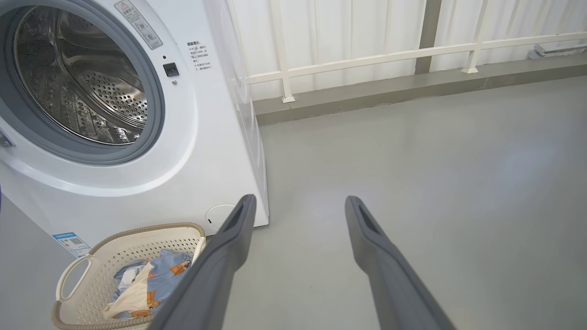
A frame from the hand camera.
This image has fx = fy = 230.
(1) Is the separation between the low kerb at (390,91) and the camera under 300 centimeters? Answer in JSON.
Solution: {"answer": true}
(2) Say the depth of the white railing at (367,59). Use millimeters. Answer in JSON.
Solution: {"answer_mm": 1237}
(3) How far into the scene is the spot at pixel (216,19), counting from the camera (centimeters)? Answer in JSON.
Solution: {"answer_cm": 39.9}
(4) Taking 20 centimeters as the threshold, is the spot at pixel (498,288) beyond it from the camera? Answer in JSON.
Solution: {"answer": true}
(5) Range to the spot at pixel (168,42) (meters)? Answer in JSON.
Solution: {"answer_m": 0.377}
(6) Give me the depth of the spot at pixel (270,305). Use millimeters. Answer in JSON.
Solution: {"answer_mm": 483}
